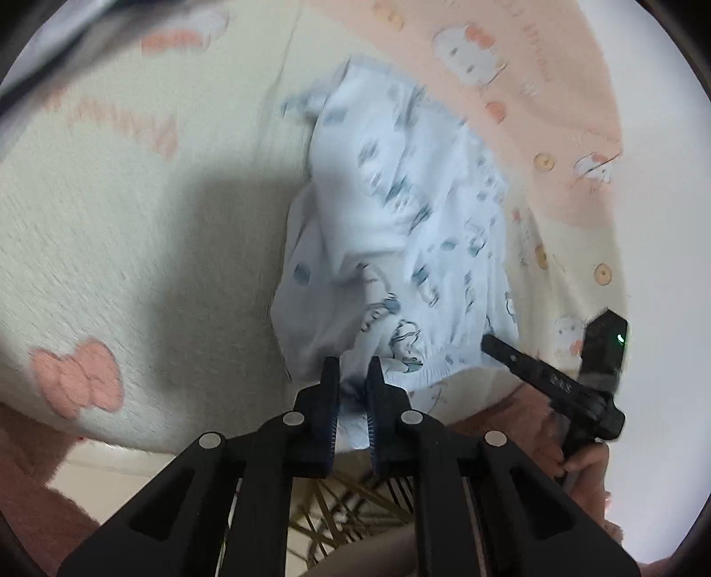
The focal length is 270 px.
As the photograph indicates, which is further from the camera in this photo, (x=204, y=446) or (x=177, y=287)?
(x=177, y=287)

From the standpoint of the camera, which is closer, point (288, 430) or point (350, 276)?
point (288, 430)

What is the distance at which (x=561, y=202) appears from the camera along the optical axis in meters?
0.612

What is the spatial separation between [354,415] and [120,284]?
0.144m

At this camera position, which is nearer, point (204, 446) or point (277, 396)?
point (204, 446)

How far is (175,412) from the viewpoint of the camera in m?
0.125

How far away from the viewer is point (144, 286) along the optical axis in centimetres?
12.2

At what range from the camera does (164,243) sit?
13.2cm

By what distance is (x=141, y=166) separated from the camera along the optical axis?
12.0cm

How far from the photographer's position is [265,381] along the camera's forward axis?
0.162 m

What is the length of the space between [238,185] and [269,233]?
1.60 inches

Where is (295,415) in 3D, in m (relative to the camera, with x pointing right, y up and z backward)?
(-0.018, -0.037, -0.078)

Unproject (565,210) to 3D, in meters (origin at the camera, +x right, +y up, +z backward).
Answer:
(0.654, 0.260, -0.622)

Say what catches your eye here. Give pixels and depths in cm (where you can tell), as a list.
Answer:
- printed garment [400, 222]
- cartoon blanket [133, 231]: 11.9 cm

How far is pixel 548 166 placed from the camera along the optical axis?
0.544m

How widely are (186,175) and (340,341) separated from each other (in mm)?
142

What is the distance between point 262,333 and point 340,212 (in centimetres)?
8.7

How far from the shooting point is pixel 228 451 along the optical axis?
6.2cm
